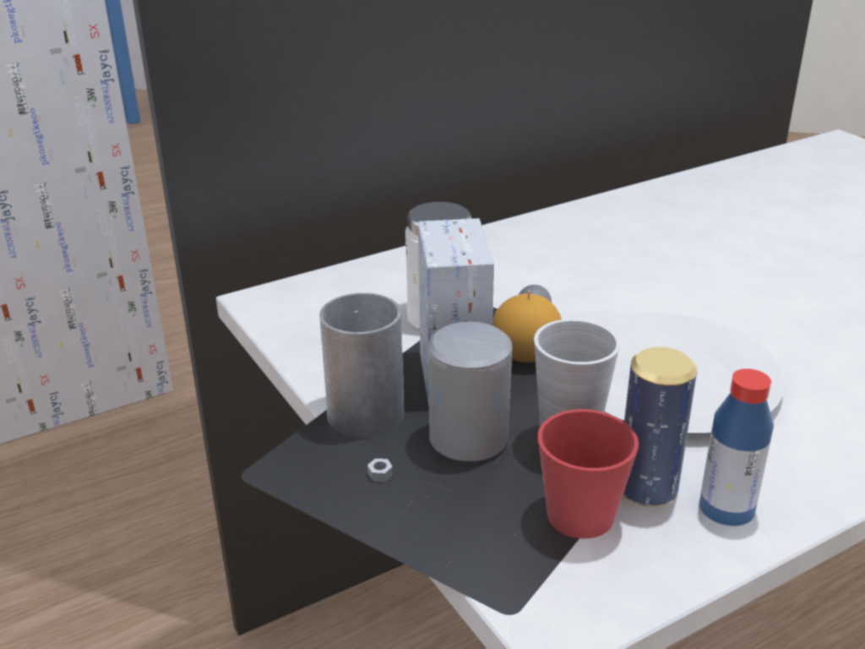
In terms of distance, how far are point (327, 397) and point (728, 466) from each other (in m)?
0.369

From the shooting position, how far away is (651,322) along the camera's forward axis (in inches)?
42.34

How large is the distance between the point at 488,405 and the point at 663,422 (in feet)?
0.506

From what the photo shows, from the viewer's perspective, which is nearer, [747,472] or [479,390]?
[747,472]

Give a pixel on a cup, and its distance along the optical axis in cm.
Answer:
(573, 377), 83.5 cm

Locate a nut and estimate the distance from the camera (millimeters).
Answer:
(380, 470), 866 millimeters

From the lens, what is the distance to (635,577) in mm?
767

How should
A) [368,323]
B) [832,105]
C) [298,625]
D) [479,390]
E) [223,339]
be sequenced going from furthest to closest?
[832,105] > [298,625] > [223,339] > [368,323] > [479,390]

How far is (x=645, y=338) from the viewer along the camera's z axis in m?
1.058

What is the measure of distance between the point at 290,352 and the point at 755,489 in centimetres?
50.0

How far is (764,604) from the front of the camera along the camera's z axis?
163.4cm

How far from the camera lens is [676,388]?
769mm

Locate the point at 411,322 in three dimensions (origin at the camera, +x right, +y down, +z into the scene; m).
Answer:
(-0.023, -0.002, 1.088)

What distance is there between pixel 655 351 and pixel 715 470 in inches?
4.29

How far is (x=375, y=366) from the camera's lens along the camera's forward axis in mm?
885

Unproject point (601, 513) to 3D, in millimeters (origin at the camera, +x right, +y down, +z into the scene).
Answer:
(137, 152, 787)

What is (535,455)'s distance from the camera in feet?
2.945

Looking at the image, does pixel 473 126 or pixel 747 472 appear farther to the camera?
pixel 473 126

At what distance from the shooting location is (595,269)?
1.212 metres
